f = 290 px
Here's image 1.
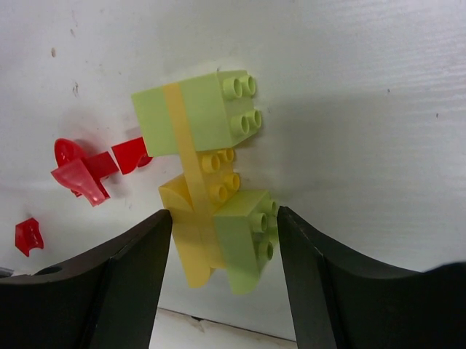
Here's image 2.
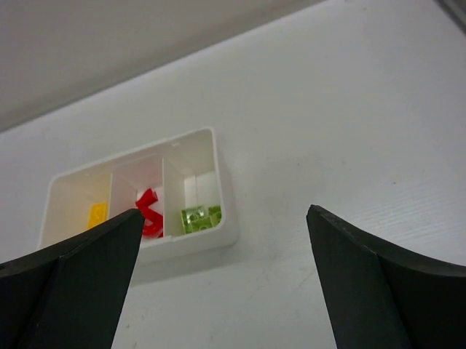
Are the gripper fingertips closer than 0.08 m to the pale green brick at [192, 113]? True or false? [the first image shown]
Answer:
True
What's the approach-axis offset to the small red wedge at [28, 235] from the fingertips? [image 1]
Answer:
0.052 m
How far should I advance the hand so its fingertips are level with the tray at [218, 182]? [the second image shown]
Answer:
0.134 m
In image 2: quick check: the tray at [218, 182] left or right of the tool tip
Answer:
Left
